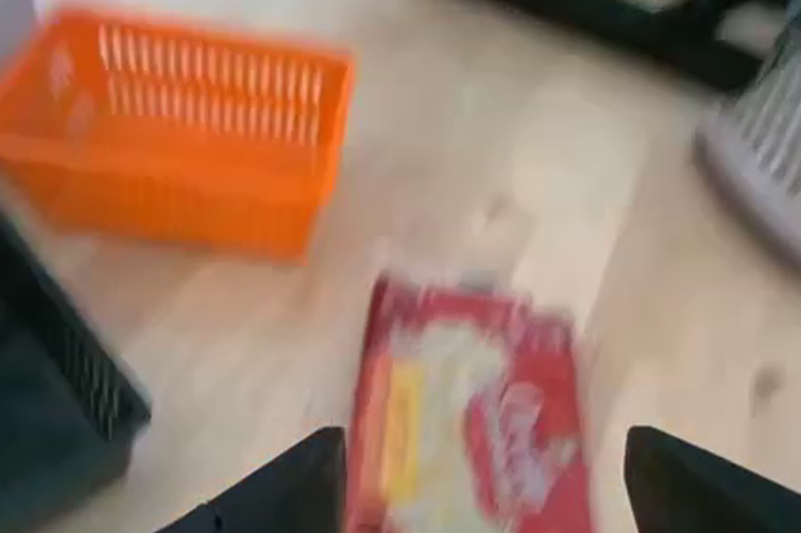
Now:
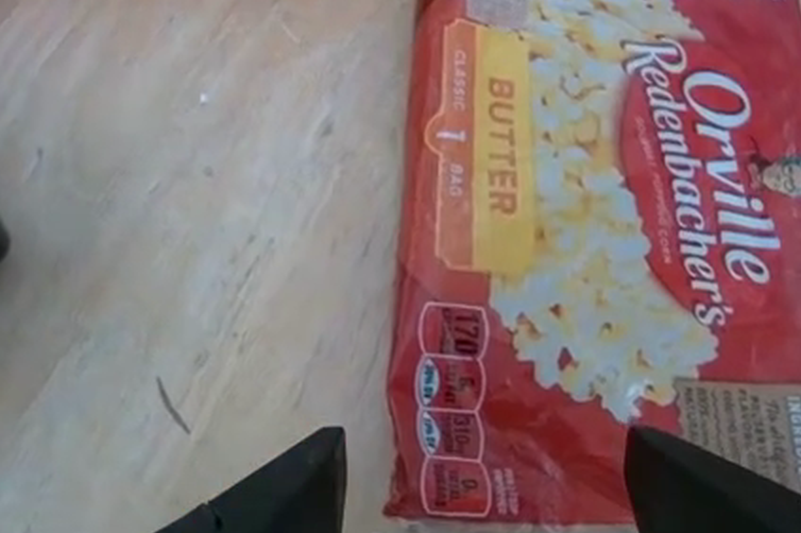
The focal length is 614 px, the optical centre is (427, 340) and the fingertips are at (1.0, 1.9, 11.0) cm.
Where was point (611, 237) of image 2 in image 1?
[457, 478]
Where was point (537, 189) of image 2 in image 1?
[417, 458]
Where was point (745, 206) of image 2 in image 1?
[531, 467]
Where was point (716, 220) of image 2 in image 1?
[514, 474]
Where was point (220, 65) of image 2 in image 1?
[249, 369]
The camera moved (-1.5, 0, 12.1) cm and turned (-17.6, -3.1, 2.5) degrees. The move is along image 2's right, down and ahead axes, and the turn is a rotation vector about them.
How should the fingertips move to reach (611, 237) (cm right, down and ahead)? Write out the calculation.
Same point in image 1: (457, 478)
Lens distortion: small
With the camera's turn undone = (457, 478) rotated by (17.6, 3.1, -2.5) degrees = (492, 285)
Disparity in x = 492 − 611 = -119 px
Pixels from centre = 492 − 427 = 65 px
Depth = (focal length × move right − pixels from centre × move ahead) / disparity = (614 × (-1.5) − 65 × 12.1) / (-119) = (-921 − 786.5) / (-119) = -1707.5 / (-119) = 14.3 cm
Right of the camera = (x − centre x) × depth / focal length = (611 − 427) × 14.3 / 614 = 4.3 cm
Down from the camera = (y − centre y) × depth / focal length = (237 − 340) × 14.3 / 614 = -2.4 cm
Offset = (right, down, depth) − fingertips = (4.3, -2.4, 14.3) − (1.0, 1.9, 11.0) = (3.3, -4.3, 3.3) cm
If I closed now, would that point be between the fingertips? no
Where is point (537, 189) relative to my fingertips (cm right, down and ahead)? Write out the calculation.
Same point in image 1: (417, 458)
Lens distortion: small
With the camera's turn undone = (417, 458) rotated by (17.6, 3.1, -2.5) degrees = (451, 267)
Disparity in x = 451 − 537 = -86 px
Pixels from centre = 451 − 427 = 24 px
Depth = (focal length × move right − pixels from centre × move ahead) / disparity = (614 × (-1.5) − 24 × 12.1) / (-86) = (-921 − 290.4) / (-86) = -1211.4 / (-86) = 14.1 cm
Right of the camera = (x − centre x) × depth / focal length = (537 − 427) × 14.1 / 614 = 2.5 cm
Down from the camera = (y − centre y) × depth / focal length = (189 − 340) × 14.1 / 614 = -3.5 cm
Offset = (right, down, depth) − fingertips = (2.5, -3.5, 14.1) − (1.0, 1.9, 11.0) = (1.5, -5.4, 3.1) cm
If I closed now, would that point be between the fingertips? no
